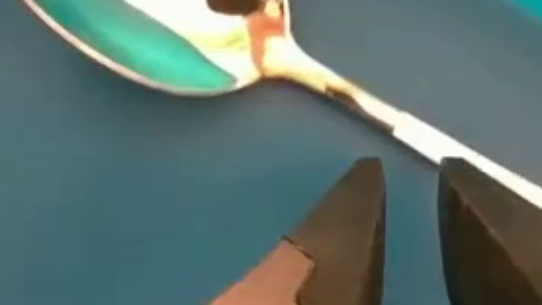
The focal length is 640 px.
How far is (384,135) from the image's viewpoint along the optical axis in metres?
0.13

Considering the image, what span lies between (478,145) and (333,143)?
0.03 m

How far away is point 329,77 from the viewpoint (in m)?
0.12

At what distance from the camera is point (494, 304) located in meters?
0.08

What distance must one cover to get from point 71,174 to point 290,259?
0.222 ft

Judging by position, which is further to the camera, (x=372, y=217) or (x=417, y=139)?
(x=417, y=139)

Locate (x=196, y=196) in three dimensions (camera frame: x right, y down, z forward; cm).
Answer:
(-1.4, 0.8, 12.7)

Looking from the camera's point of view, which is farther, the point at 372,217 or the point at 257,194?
the point at 257,194

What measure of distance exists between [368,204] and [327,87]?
43mm

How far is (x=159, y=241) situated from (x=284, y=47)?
43 millimetres

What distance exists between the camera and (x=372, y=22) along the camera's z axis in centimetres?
12.7

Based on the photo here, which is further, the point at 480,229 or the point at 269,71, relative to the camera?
the point at 269,71

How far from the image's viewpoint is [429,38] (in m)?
0.13

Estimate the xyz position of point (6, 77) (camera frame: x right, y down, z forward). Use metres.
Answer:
(-0.049, -0.014, 0.126)

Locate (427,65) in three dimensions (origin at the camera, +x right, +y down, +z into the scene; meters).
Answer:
(0.032, -0.018, 0.127)

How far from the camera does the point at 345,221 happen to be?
8.0 centimetres

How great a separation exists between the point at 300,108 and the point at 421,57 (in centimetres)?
2.7

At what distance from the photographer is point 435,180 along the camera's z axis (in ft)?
0.42

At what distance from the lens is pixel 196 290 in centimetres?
12.7

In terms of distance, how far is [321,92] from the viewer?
0.13m
